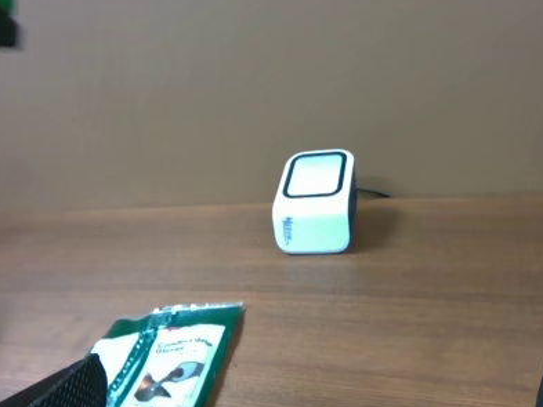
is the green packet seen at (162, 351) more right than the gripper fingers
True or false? false
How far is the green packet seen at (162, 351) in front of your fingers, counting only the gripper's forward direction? Around 0.222 metres to go.
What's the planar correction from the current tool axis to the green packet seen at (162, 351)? Move the gripper 0.136 metres left and 0.187 metres down.
